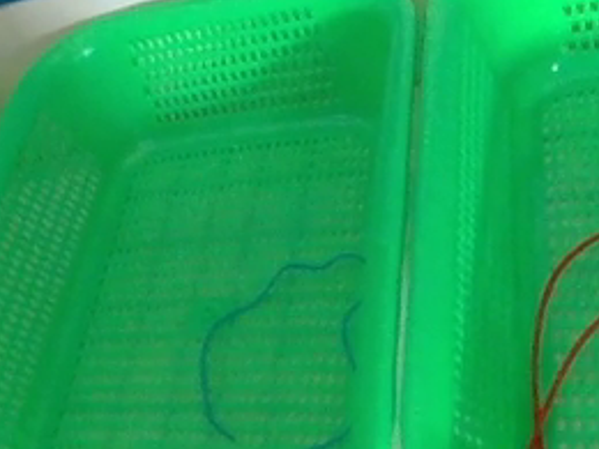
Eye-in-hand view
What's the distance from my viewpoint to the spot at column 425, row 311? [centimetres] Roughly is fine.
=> Approximately 39 centimetres.
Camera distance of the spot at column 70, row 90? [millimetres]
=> Depth: 601 millimetres.
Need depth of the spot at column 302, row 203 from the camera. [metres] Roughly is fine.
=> Roughly 0.57 metres from the viewpoint.
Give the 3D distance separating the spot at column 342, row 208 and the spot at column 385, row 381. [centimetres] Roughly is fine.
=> My estimate is 20 centimetres.
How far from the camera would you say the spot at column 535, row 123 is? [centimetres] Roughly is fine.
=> About 55 centimetres from the camera.
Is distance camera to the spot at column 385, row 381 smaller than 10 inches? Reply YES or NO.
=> NO.
